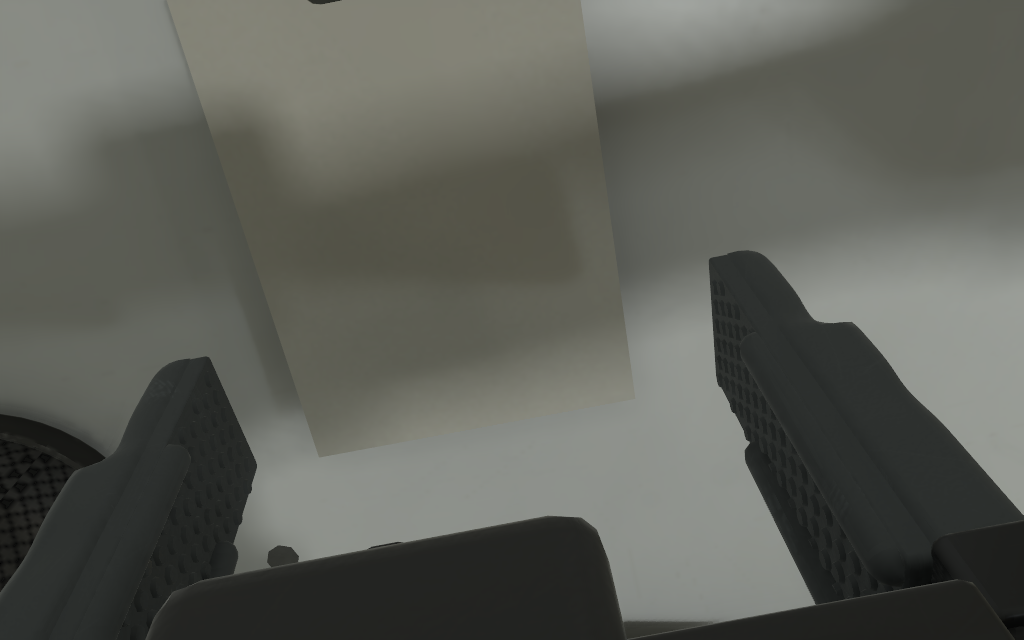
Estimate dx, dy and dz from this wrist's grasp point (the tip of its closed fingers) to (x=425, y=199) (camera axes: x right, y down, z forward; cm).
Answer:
(-1.2, -3.7, 2.9)

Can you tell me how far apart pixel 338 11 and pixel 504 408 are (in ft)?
0.34

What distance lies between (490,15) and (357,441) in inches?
4.37

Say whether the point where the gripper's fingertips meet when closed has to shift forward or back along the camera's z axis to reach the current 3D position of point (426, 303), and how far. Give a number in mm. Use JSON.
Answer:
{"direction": "forward", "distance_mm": 40}

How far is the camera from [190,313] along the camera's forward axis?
0.707 ft

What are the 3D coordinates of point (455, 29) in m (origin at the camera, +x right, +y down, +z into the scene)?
(-0.012, -0.062, 0.172)

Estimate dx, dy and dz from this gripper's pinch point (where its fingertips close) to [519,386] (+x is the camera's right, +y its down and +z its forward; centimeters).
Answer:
(1.0, 0.8, 5.0)

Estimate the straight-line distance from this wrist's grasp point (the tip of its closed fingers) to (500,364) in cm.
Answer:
4.8

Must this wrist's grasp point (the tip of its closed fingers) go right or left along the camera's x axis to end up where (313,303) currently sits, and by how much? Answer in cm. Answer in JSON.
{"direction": "left", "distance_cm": 4.0}

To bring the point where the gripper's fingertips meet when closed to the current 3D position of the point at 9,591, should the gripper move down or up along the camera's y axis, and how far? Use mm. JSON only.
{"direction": "down", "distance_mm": 26}

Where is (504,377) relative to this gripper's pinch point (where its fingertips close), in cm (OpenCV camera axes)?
(0.6, 0.6, 4.9)

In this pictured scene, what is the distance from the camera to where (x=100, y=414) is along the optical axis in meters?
0.23

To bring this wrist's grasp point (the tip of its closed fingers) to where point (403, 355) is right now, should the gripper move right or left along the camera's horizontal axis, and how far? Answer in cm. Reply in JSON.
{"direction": "left", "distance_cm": 1.9}

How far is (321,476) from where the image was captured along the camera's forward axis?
0.781 feet

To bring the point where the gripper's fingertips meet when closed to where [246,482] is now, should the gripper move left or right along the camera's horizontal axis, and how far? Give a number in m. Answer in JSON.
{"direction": "left", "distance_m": 0.044}

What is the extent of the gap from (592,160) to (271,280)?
0.08m

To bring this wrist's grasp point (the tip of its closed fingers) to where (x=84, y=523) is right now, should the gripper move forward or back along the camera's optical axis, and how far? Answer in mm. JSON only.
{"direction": "back", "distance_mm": 44}

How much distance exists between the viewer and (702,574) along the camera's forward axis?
0.26m

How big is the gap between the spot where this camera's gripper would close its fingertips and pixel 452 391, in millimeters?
51

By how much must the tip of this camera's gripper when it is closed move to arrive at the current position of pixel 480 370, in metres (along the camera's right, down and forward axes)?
(0.000, 0.004, 0.048)
